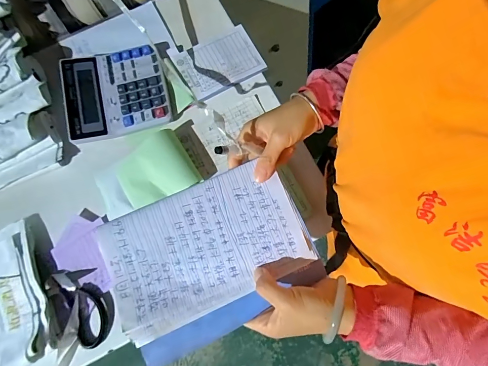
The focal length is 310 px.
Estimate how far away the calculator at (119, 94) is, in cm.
53.3
